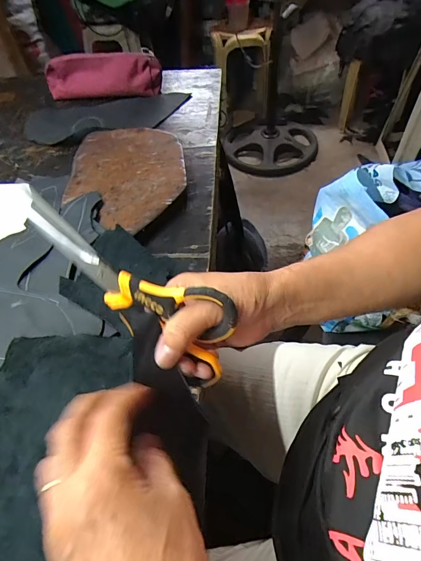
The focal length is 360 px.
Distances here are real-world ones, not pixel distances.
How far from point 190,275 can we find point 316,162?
1575 mm

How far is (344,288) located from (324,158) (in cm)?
156.8

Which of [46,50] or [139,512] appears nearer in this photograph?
[139,512]

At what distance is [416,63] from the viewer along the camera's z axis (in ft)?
4.396

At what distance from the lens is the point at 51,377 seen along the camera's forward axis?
13.32 inches

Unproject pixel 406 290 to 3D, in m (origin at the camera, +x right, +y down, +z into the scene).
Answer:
(0.171, 0.008, 0.312)

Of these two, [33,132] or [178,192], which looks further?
[33,132]

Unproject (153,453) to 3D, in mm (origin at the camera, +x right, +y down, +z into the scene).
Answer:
(-36, 109, 225)

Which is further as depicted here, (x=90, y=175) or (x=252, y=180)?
(x=252, y=180)

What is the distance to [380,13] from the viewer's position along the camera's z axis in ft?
4.656

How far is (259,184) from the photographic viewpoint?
5.416ft

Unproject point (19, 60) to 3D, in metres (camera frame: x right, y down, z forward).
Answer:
(-0.752, -0.865, 1.408)

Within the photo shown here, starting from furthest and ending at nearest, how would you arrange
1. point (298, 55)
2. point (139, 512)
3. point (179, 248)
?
1. point (298, 55)
2. point (179, 248)
3. point (139, 512)

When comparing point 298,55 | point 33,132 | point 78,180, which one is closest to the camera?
point 78,180

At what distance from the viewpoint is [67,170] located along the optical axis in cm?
57.7

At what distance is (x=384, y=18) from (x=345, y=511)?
1767 millimetres

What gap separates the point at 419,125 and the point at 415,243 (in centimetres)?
134.4

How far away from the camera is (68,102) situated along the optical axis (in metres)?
0.737

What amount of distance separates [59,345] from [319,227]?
0.421 meters

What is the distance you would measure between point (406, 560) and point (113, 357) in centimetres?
26.7

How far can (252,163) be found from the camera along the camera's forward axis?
1849 mm

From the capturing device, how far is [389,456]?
20.3 cm

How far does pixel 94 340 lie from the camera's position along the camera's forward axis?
362mm
